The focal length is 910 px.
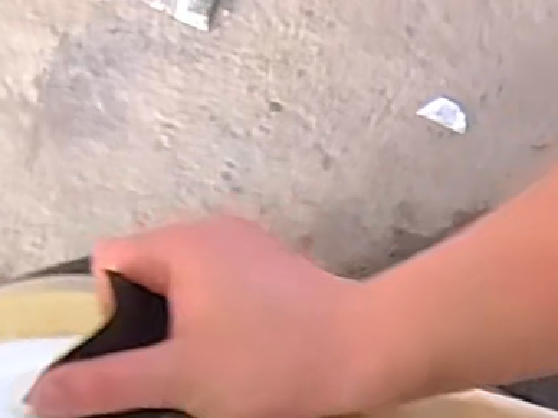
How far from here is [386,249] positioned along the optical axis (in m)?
1.267

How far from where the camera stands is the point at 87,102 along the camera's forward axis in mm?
1361

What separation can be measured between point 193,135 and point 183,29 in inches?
6.60

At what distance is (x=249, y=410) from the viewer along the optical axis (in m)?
0.358

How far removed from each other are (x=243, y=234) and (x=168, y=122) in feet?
3.294

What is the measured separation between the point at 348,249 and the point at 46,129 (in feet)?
1.570

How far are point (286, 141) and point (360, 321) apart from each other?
39.54 inches

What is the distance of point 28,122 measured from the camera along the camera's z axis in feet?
4.481

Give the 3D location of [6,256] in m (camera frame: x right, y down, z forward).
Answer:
(-0.385, 0.067, 1.330)

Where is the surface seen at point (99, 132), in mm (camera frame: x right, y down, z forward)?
(-260, -112, 1356)

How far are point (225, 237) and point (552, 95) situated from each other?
1056 millimetres

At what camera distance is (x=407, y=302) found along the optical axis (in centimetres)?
33.3

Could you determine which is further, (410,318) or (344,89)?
(344,89)

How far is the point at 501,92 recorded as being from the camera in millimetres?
1323

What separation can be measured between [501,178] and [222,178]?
1.330 ft

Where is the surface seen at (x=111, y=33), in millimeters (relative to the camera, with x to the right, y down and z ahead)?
(-249, -263, 1379)

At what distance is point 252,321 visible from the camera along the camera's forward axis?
341 mm

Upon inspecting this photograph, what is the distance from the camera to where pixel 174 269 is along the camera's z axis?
363mm

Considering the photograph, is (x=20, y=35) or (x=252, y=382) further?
(x=20, y=35)

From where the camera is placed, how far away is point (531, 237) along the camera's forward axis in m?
0.319

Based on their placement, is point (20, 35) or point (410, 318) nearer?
point (410, 318)
